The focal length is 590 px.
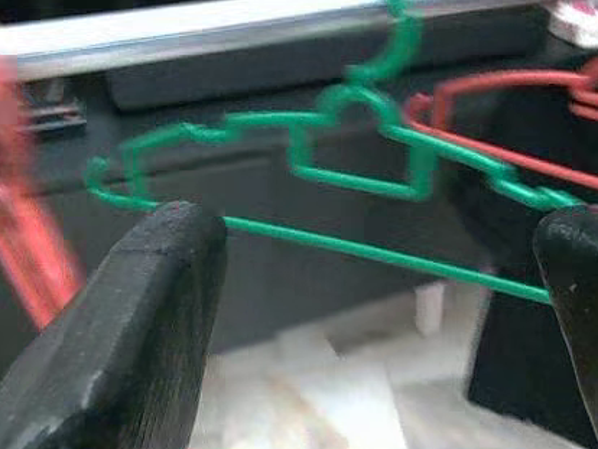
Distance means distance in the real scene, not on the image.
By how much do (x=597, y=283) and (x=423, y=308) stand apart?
1.11 m

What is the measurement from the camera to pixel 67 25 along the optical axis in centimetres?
22.4

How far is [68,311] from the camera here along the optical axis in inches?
2.72

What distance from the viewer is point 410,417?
41.20 inches

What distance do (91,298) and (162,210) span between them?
0.03m

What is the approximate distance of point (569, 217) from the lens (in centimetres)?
9.2

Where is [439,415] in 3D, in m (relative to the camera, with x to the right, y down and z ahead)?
(0.255, 0.341, 1.045)

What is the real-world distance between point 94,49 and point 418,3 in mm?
145

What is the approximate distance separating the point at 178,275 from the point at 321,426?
1.03 m

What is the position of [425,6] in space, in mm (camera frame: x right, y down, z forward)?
(61, -104, 269)

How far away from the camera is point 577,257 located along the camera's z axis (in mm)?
86

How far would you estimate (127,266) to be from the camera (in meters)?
0.07

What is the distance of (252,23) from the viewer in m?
0.24

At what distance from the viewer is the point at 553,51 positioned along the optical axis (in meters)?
1.05

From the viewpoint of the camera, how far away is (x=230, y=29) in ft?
0.80

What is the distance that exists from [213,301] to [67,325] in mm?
34

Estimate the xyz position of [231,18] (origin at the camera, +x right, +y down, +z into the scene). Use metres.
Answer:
(-0.028, -0.086, 0.241)
